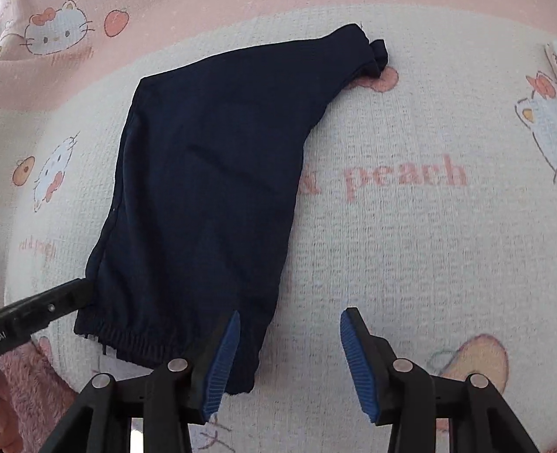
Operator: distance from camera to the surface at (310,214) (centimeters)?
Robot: about 20.7 centimeters
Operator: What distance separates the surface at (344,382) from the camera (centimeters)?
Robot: about 16.7 centimeters
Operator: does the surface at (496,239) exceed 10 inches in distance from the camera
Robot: no
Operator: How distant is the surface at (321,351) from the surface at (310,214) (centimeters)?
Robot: about 10.4 centimeters
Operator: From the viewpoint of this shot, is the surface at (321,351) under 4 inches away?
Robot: no
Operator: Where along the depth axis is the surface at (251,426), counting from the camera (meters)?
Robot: about 0.170 meters
